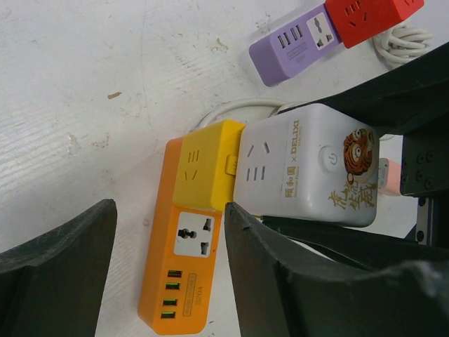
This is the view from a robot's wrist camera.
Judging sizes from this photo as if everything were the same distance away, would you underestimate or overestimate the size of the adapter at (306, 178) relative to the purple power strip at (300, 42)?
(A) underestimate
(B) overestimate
B
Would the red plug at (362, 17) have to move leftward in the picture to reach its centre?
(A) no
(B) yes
B
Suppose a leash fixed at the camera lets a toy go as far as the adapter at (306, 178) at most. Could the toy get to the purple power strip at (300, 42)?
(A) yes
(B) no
B
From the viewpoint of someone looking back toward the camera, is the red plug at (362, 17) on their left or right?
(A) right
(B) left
B
